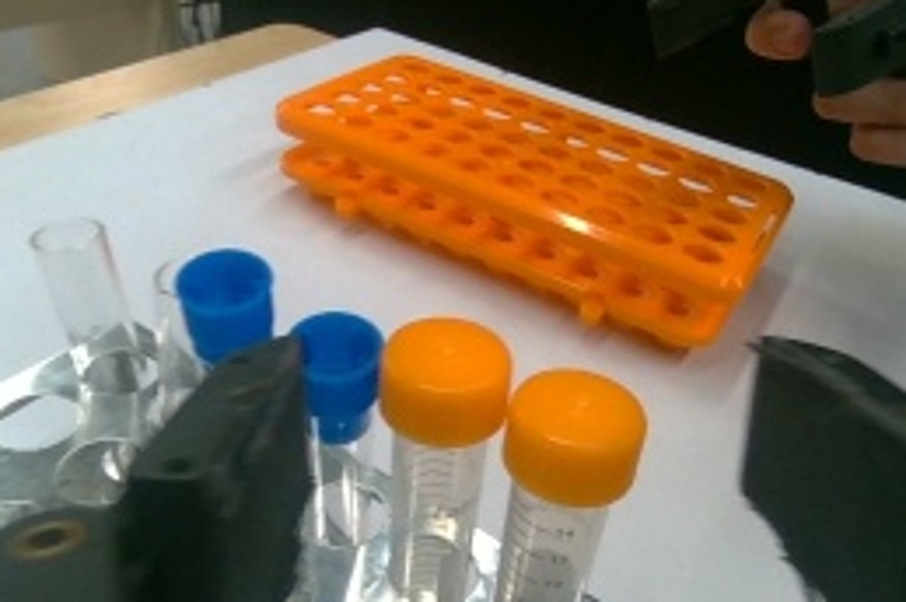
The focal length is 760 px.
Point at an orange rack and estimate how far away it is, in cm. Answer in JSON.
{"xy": [627, 225], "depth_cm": 33.1}
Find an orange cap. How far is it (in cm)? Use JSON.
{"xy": [449, 362], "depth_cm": 11.7}
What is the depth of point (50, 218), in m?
0.37
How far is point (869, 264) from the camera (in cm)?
42.8
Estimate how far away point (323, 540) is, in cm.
15.7
